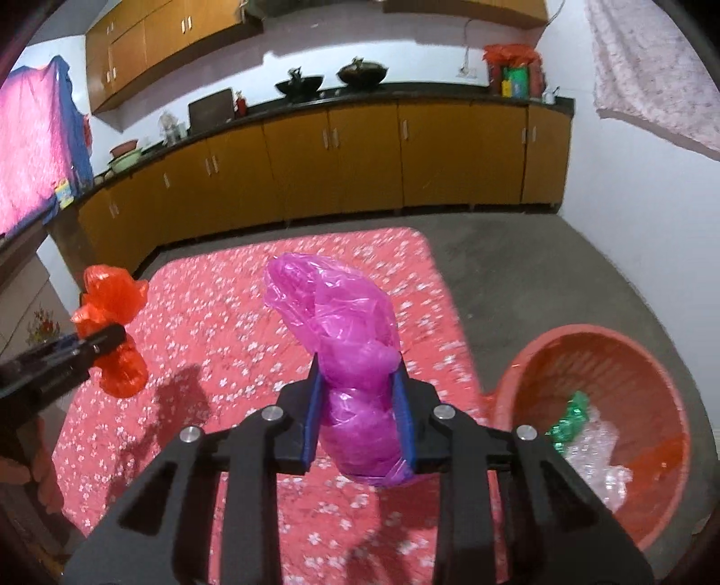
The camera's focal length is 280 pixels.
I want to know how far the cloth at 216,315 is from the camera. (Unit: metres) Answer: 0.35 metres
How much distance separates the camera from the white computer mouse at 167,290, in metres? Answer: no white computer mouse in this image
